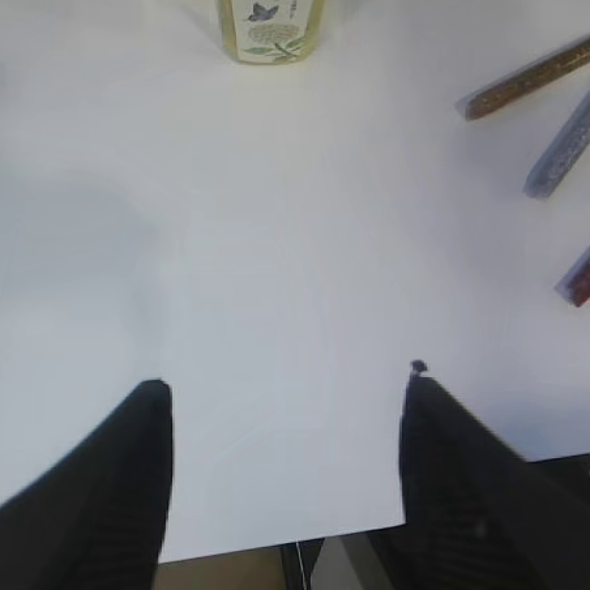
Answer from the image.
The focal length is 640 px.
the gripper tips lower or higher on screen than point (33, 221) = Lower.
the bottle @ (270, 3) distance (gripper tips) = 26.0cm.
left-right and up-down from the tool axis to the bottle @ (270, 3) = 0.7cm to the left / 7.5cm up.
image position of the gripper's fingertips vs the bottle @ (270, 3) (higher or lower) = Lower.
